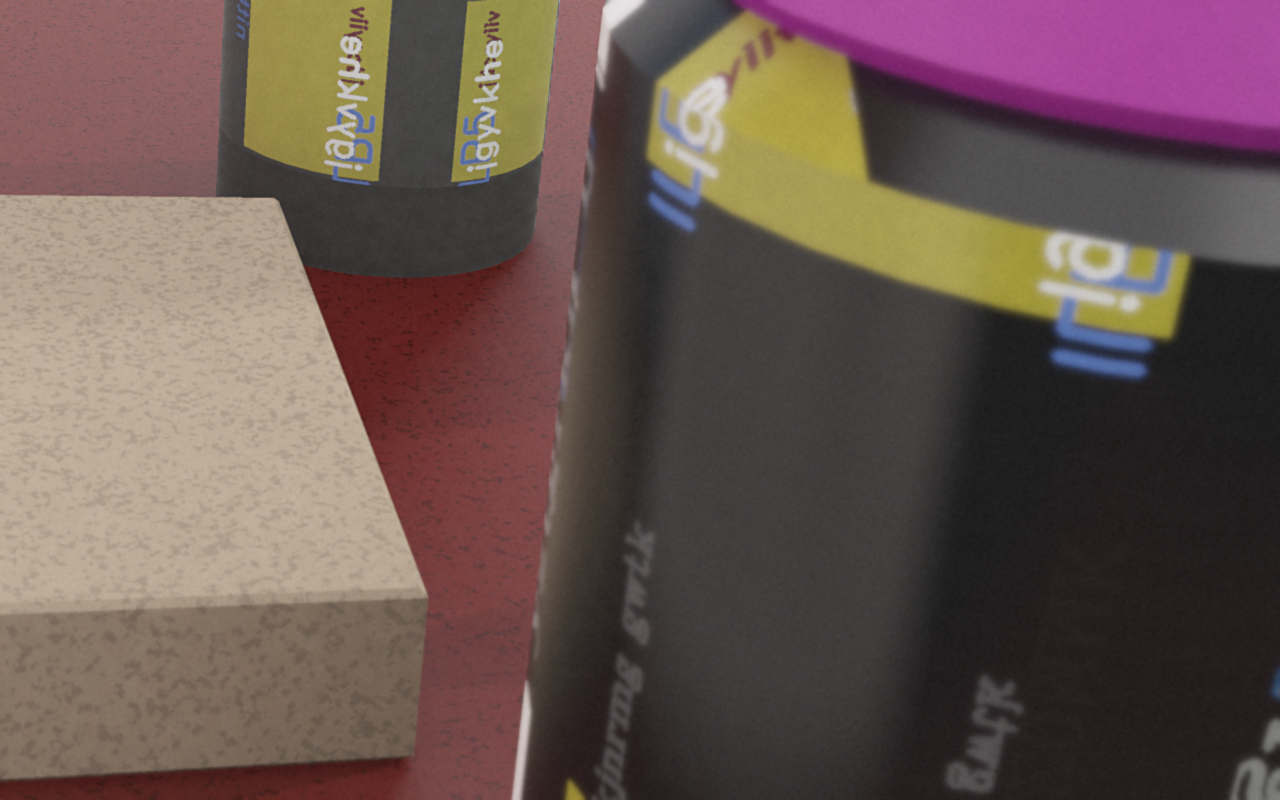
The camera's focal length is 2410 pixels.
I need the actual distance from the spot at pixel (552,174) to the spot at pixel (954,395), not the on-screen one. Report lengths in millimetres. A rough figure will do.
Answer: Measured point to point, the spot at pixel (552,174) and the spot at pixel (954,395) are 289 millimeters apart.
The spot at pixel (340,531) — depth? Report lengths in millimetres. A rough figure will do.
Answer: From the lens, the spot at pixel (340,531) is about 256 millimeters away.
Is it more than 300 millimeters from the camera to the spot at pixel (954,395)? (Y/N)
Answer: N.
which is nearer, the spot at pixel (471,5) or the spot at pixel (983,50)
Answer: Checking the spot at pixel (471,5) against the spot at pixel (983,50), the one with less depth is the spot at pixel (983,50).
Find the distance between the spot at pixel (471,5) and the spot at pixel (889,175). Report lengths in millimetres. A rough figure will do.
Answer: Taking depth into account, the spot at pixel (471,5) and the spot at pixel (889,175) are 229 millimeters apart.
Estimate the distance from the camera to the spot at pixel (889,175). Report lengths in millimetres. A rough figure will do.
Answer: From the viewpoint of this photo, the spot at pixel (889,175) is 137 millimeters away.
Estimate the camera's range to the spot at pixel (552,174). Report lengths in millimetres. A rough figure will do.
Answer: The depth at the spot at pixel (552,174) is 424 millimeters.
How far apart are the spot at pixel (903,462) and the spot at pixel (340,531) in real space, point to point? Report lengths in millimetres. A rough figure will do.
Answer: The 3D distance between the spot at pixel (903,462) and the spot at pixel (340,531) comes to 124 millimeters.
